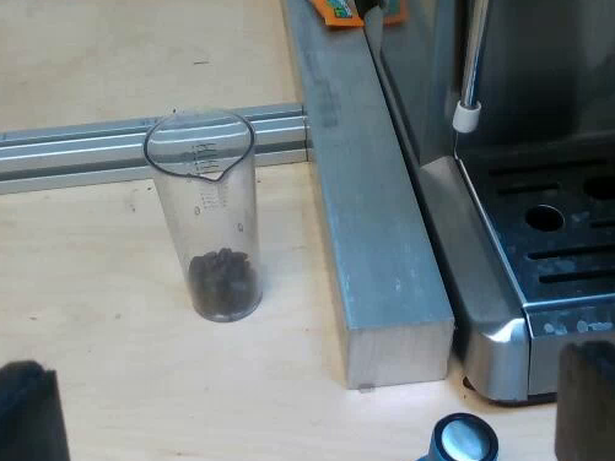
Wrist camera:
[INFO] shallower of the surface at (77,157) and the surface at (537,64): the surface at (537,64)
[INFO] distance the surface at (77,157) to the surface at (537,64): 282 mm
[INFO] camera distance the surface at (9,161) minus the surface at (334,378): 90 mm
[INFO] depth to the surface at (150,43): 620 mm
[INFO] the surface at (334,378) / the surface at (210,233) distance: 100 mm
